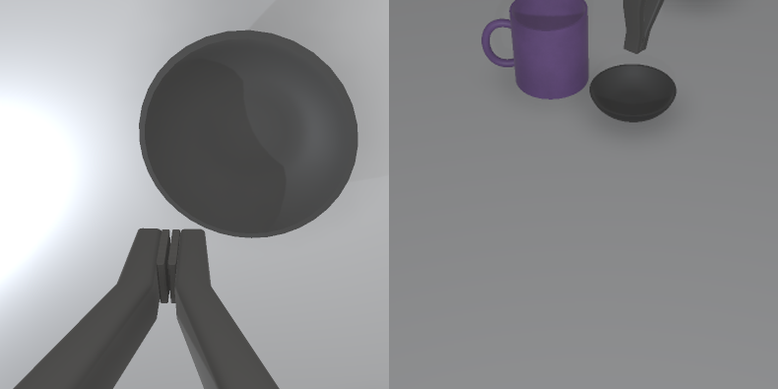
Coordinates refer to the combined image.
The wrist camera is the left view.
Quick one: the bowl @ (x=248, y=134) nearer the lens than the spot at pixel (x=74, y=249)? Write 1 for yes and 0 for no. 1
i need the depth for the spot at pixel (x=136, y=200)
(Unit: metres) The camera is 0.229 metres from the spot at pixel (x=136, y=200).
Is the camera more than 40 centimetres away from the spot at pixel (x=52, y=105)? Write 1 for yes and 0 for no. 0
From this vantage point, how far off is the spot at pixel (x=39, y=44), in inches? Roughly 7.6 inches from the viewpoint.
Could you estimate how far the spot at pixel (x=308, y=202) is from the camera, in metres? Somewhere near 0.174 metres.
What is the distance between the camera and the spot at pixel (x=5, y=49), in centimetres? Somewhere near 19.9 centimetres.
